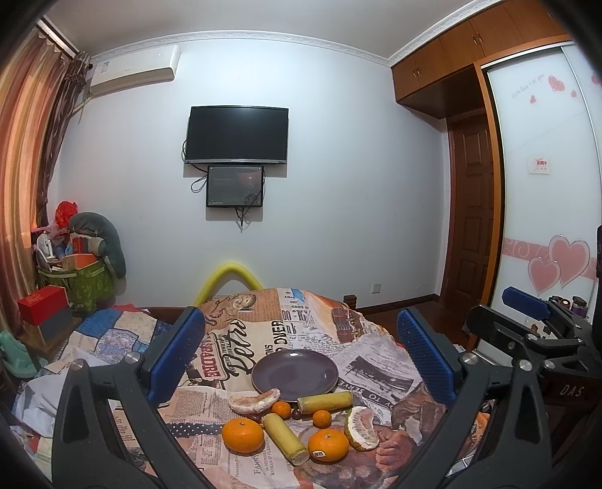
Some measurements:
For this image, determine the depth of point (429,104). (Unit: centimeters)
Depth: 165 centimeters.
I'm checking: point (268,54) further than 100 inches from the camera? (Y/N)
N.
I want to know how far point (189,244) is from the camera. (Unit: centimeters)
Maybe 152 centimeters.
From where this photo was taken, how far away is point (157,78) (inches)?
Depth: 47 inches.
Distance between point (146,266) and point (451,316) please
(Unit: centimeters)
Around 273 centimeters.
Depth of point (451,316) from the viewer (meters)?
Roughly 1.87 meters from the viewpoint.
